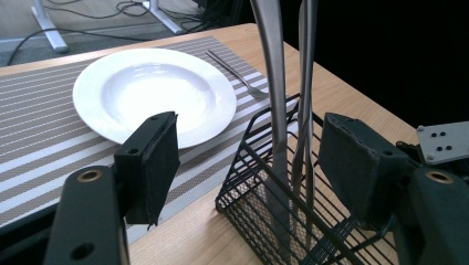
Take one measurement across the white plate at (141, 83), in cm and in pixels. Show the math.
Physical span ≈ 20.8 cm
Edges: (73, 91), (236, 102)
Apparent span = √((236 - 73)² + (102 - 91)²) = 163 px
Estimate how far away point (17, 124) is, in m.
0.28
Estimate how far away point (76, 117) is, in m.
0.31
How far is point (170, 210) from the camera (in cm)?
25.6
